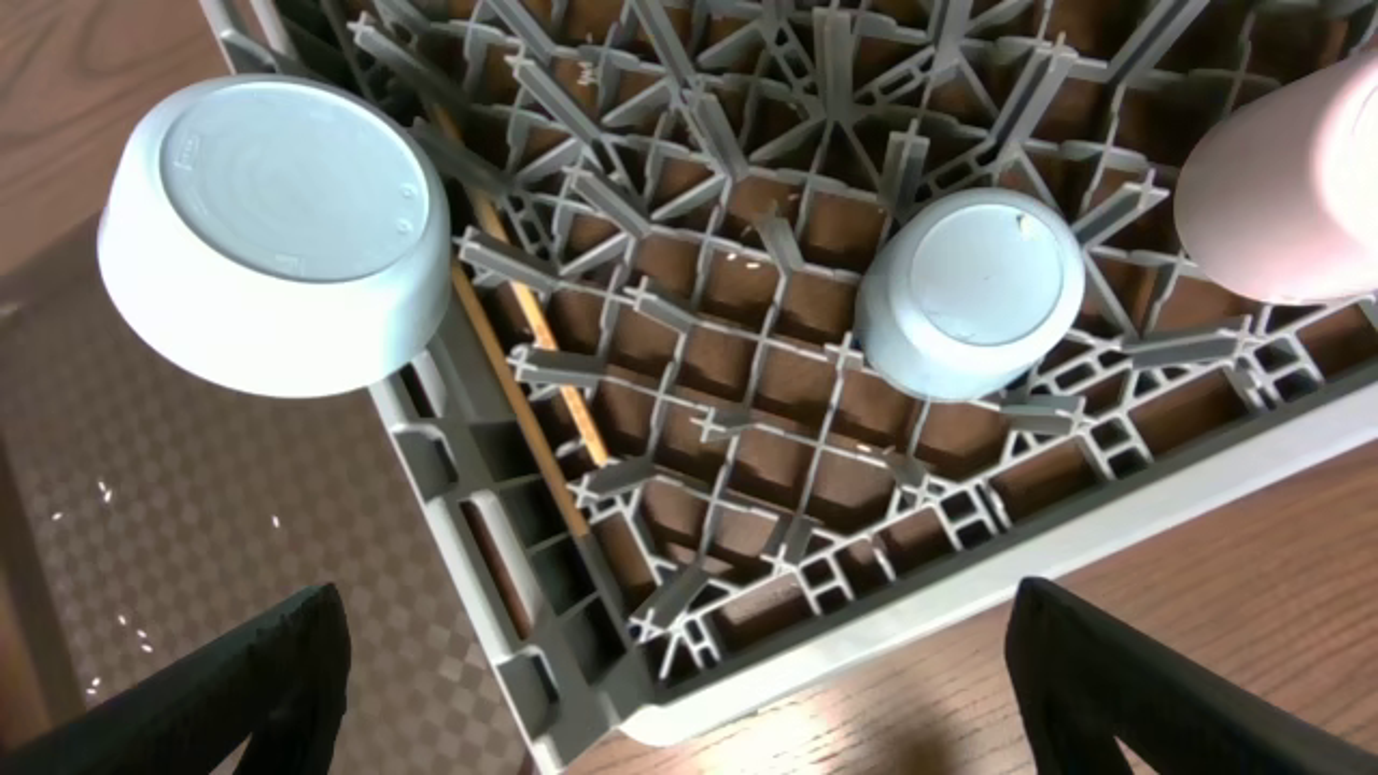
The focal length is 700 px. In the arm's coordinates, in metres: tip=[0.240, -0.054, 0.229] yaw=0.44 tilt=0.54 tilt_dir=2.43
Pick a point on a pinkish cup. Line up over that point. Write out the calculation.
Pinkish cup: pixel (1275, 212)
Going straight down, the gripper lands at: (801, 491)
Gap right in the picture ≈ 0.140 m
Gap up in the picture ≈ 0.091 m
Picture right, in the arm's axes = (cos(yaw), sin(yaw)) = (cos(0.44), sin(0.44)) = (0.905, 0.426)
Picture up, in the arm's axes = (-sin(yaw), cos(yaw)) = (-0.426, 0.905)
Move = gap right × picture right + gap up × picture up = 0.140 × (0.905, 0.426) + 0.091 × (-0.426, 0.905) = (0.088, 0.142) m
Goal = tip + move = (0.240, -0.054) + (0.088, 0.142) = (0.328, 0.088) m
Distance to move = √(0.088² + 0.142²) = 0.167 m
Lined up before the move (within 0.02 m)? 0.167 ≥ 0.02, so no
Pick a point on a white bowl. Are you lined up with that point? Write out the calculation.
White bowl: pixel (274, 237)
Going straight down, the gripper lands at: (801, 491)
Gap right in the picture ≈ -0.156 m
Gap up in the picture ≈ 0.088 m
Picture right, in the arm's axes = (cos(yaw), sin(yaw)) = (cos(0.44), sin(0.44)) = (0.905, 0.426)
Picture up, in the arm's axes = (-sin(yaw), cos(yaw)) = (-0.426, 0.905)
Move = gap right × picture right + gap up × picture up = -0.156 × (0.905, 0.426) + 0.088 × (-0.426, 0.905) = (-0.179, 0.013) m
Goal = tip + move = (0.240, -0.054) + (-0.179, 0.013) = (0.061, -0.041) m
Distance to move = √((-0.179)² + 0.013²) = 0.179 m
Lined up (within 0.02 m)? 0.179 ≥ 0.02, so no
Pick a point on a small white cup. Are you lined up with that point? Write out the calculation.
Small white cup: pixel (974, 283)
Going straight down, the gripper lands at: (801, 491)
Gap right in the picture ≈ 0.060 m
Gap up in the picture ≈ 0.073 m
Picture right, in the arm's axes = (cos(yaw), sin(yaw)) = (cos(0.44), sin(0.44)) = (0.905, 0.426)
Picture up, in the arm's axes = (-sin(yaw), cos(yaw)) = (-0.426, 0.905)
Move = gap right × picture right + gap up × picture up = 0.060 × (0.905, 0.426) + 0.073 × (-0.426, 0.905) = (0.023, 0.092) m
Goal = tip + move = (0.240, -0.054) + (0.023, 0.092) = (0.263, 0.038) m
Distance to move = √(0.023² + 0.092²) = 0.095 m
Lined up (within 0.02 m)? 0.095 ≥ 0.02, so no
